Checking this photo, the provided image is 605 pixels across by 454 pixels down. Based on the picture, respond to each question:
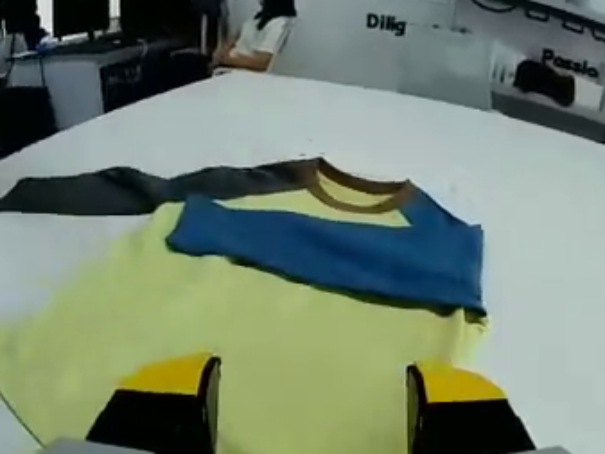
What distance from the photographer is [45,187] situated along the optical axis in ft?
1.404

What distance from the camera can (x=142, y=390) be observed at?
8.3cm

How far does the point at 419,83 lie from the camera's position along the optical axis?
5.455ft

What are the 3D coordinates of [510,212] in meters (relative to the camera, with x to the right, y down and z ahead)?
(0.282, -0.014, 0.458)

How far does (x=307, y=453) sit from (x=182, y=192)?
0.312 metres

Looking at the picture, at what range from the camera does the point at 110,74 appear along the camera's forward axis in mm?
1872

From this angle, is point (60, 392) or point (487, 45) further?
point (487, 45)

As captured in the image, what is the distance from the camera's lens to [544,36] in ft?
6.406

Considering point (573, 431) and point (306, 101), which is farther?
point (306, 101)

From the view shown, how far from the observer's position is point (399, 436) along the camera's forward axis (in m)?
0.202

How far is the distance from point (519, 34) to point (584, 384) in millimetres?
2601

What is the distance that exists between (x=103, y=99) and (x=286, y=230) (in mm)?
2028

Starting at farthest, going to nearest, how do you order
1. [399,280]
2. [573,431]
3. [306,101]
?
1. [306,101]
2. [399,280]
3. [573,431]

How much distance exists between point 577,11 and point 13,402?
92.68 inches

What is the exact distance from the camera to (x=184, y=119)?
0.696 meters

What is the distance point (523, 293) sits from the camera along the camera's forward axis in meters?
0.321

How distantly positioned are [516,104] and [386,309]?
93.85 inches

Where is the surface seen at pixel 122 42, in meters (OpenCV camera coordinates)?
(-1.174, -1.175, 2.043)

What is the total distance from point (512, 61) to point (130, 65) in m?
2.232

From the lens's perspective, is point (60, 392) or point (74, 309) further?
point (74, 309)

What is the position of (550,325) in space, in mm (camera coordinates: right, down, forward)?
(223, 95, 283)

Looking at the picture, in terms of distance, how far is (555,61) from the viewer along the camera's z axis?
2.008 metres

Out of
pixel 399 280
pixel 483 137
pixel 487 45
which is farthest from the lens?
pixel 487 45
